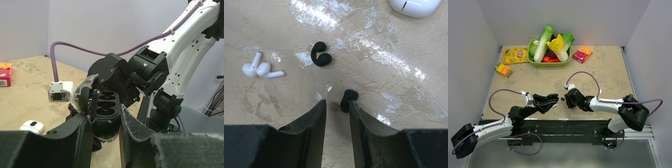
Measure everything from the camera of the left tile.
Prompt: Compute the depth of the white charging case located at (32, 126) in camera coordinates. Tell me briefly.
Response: Somewhere near 35.1 centimetres.

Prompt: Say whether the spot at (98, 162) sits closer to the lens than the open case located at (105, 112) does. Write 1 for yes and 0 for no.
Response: 0

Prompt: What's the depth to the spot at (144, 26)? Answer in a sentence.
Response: It's 67.3 centimetres away.

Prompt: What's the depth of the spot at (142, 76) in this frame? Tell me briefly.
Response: About 27.3 centimetres from the camera.

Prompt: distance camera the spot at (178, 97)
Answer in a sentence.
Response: It's about 42.4 centimetres away.

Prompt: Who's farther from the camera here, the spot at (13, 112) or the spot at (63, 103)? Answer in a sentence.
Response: The more distant is the spot at (63, 103).

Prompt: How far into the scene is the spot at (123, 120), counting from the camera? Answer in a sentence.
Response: That's 9.6 centimetres.

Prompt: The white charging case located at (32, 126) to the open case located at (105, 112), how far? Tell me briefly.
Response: Close to 32.8 centimetres.

